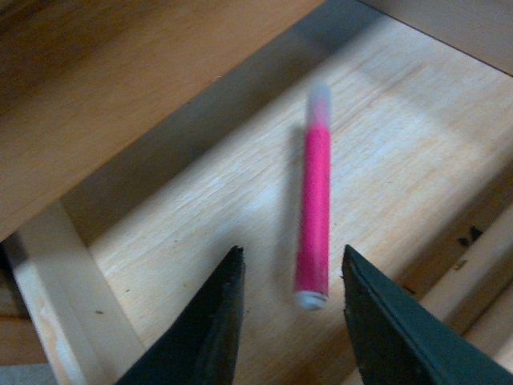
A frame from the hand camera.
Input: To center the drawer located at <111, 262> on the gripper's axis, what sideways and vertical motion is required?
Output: 116 mm to the left / 90 mm down
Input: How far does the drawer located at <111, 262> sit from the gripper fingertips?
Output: Roughly 179 mm
